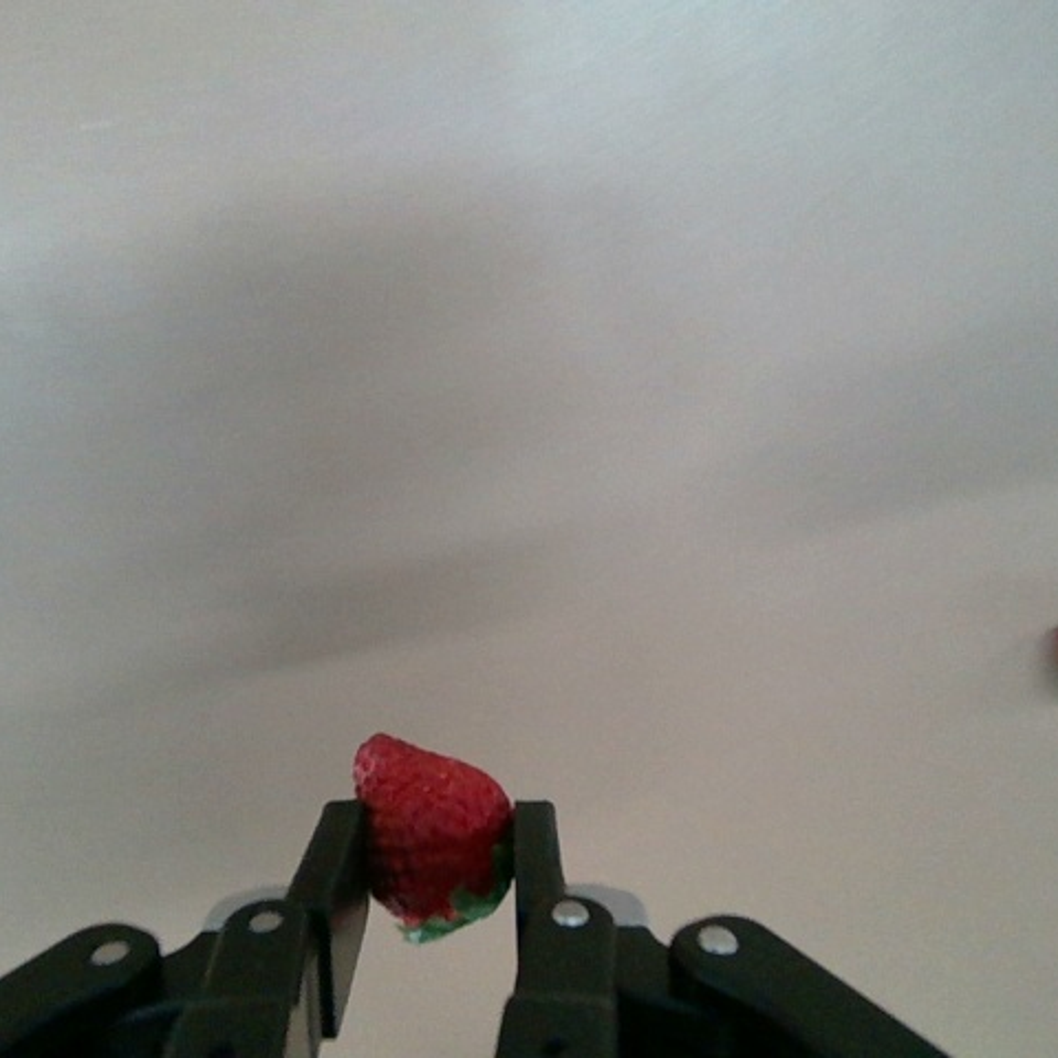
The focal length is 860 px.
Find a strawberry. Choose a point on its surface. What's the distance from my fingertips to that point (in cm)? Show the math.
Where the fingertips would meet: at (438, 843), depth ≈ 16.4 cm
Strawberry: at (437, 814), depth ≈ 15.0 cm
Ahead = object depth - fingertip depth = 15.0 - 16.4 = -1.4 cm
Right of the fingertips ≈ 0.1 cm
Down from the fingertips ≈ -1.0 cm
Total distance = √(ahead² + right² + down²) = √((-1.4)² + 0.1² + (-1.0)²) = 1.7 cm
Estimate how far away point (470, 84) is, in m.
0.238
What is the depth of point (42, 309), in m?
0.265
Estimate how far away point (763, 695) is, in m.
0.323
